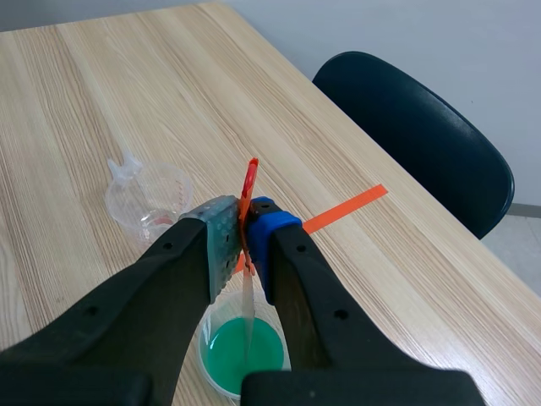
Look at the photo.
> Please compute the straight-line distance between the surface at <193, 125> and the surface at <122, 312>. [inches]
About 21.1 inches.
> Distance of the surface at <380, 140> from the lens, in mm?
Roughly 617 millimetres from the viewpoint.
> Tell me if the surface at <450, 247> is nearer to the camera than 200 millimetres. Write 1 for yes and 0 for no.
0
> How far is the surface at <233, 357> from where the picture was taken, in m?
It's 0.346 metres away.
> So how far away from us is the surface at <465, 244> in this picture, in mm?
Looks like 493 millimetres.
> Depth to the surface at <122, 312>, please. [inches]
The camera is 2.5 inches from the surface at <122, 312>.
